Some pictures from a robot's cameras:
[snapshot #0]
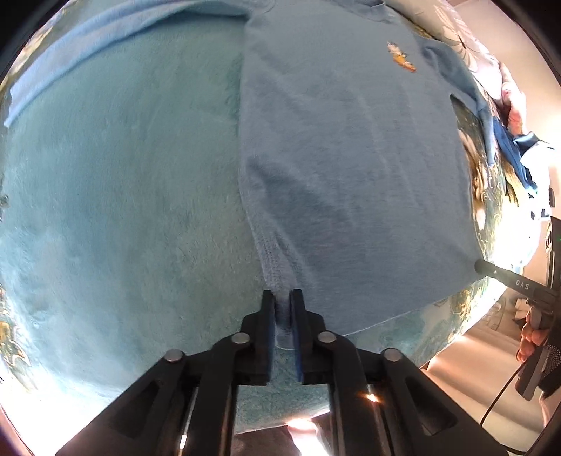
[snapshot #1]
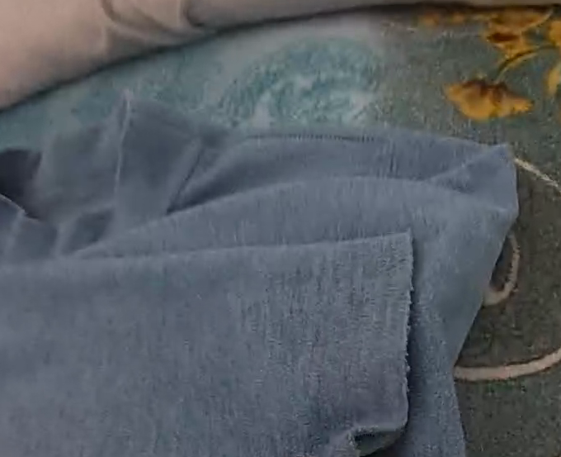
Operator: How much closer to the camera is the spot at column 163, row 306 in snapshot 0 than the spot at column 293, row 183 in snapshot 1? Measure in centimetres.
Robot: 4.6 cm.
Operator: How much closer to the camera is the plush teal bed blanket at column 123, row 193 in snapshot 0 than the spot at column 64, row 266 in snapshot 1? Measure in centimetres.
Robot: 4.7 cm.
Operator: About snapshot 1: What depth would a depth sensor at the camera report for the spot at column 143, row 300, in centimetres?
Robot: 15.8 cm.
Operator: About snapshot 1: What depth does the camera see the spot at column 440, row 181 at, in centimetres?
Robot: 16.1 cm.
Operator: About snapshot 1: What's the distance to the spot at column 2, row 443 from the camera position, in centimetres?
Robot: 14.8 cm.
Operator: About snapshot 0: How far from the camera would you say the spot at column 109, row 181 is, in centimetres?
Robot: 12.5 cm.
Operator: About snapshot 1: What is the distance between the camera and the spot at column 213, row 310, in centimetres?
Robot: 14.7 cm.
